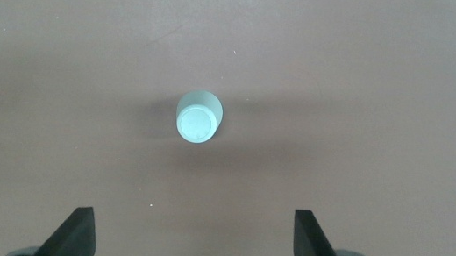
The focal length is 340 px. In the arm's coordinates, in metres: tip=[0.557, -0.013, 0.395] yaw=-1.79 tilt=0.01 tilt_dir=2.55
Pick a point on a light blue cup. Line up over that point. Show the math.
Light blue cup: pixel (199, 108)
Going straight down, the gripper lands at: (211, 108)
Error right in the picture ≈ -0.016 m
Error up in the picture ≈ 0.003 m
Picture right, in the arm's axes = (cos(yaw), sin(yaw)) = (cos(-1.79), sin(-1.79)) = (-0.217, -0.976)
Picture up, in the arm's axes = (-sin(yaw), cos(yaw)) = (0.976, -0.217)
Move = error right × picture right + error up × picture up = -0.016 × (-0.217, -0.976) + 0.003 × (0.976, -0.217) = (0.006, 0.015) m
New position = tip + move = (0.557, -0.013) + (0.006, 0.015) = (0.563, 0.002) m
Length of the move = √(0.006² + 0.015²) = 0.016 m
Lined up to begin with (within 0.02 m)? 0.016 < 0.02, so yes
